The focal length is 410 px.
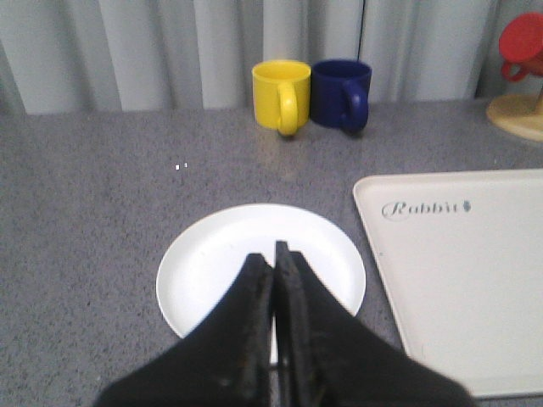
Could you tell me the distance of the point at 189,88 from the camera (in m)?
0.714

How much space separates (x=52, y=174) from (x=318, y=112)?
38.0 cm

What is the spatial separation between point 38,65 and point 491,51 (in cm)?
72.1

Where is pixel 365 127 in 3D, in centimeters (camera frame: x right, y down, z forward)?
(14.1, -8.7, 63.3)

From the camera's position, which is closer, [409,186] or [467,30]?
[409,186]

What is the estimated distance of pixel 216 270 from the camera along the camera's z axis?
40.4 cm

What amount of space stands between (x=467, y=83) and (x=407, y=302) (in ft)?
1.541

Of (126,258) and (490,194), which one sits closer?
(126,258)

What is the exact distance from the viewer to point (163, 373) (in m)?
0.062

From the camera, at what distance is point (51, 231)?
456 millimetres

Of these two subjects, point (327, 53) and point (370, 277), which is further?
point (327, 53)

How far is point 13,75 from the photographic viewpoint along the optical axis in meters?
0.673

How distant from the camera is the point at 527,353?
320 millimetres

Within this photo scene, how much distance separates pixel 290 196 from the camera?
496 millimetres

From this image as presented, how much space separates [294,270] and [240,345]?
0.038 meters

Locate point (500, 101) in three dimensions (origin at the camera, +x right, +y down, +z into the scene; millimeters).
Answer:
(363, -133, 669)

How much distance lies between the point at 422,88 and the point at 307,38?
210mm

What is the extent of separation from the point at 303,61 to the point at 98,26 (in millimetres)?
319

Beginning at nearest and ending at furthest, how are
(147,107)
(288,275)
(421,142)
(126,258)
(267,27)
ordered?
(288,275)
(126,258)
(421,142)
(267,27)
(147,107)

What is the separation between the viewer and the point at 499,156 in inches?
21.75

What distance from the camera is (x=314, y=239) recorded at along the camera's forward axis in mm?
424

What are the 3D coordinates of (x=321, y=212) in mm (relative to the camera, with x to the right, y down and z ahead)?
(55, 32, 471)

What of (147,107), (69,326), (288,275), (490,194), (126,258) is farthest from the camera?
(147,107)
